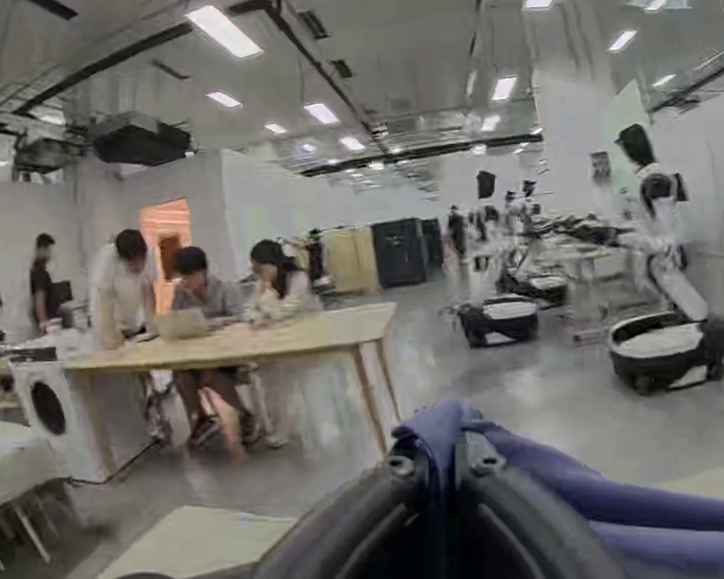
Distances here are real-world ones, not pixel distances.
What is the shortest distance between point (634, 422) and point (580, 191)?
417.8 centimetres

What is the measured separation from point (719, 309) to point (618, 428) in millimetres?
1763

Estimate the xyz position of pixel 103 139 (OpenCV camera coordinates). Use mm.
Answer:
(-4090, -2169, 5451)

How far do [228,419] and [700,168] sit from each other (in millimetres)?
3943

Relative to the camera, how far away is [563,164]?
5.08 metres

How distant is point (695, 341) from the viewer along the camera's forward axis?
1761mm

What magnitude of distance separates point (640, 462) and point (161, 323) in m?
2.42

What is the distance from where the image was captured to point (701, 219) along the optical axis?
249.7cm

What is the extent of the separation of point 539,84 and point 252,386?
5340 mm

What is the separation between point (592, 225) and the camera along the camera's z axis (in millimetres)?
1895

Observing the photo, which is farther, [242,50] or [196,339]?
[242,50]

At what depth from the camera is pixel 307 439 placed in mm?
2497

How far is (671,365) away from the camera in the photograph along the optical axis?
5.960ft

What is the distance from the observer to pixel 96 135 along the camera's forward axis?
540.5 cm

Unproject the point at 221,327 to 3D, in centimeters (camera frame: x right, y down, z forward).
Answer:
(-81.8, 22.5, 234.9)

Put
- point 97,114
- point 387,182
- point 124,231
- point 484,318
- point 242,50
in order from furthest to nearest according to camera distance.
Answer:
point 387,182 → point 97,114 → point 242,50 → point 484,318 → point 124,231

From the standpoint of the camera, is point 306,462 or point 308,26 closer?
point 306,462

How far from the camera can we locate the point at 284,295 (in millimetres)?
2385

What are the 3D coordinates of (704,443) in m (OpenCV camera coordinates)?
(1.469, 0.737, 1.332)

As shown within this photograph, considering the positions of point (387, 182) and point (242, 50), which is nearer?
point (242, 50)

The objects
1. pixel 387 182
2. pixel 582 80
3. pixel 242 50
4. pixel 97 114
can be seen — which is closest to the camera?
pixel 242 50

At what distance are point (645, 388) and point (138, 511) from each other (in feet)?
9.25

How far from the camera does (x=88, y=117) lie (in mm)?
5709
